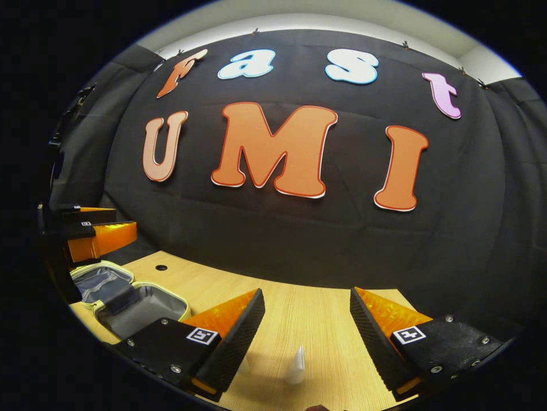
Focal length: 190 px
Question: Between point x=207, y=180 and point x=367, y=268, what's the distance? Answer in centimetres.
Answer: My estimate is 62.1 cm.

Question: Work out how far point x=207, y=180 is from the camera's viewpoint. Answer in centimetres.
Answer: Estimated at 58.7 cm.

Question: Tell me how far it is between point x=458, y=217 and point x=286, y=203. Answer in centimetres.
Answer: Around 63.3 cm.

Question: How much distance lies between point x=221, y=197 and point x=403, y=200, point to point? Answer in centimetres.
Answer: Looks like 56.1 cm.

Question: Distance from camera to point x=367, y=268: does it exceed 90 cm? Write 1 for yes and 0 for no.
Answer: 0

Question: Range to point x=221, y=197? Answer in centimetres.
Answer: Its depth is about 58.6 cm.

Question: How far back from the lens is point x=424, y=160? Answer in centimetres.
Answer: Estimated at 43.6 cm.

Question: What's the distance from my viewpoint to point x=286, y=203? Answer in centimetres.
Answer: Its depth is about 54.1 cm.

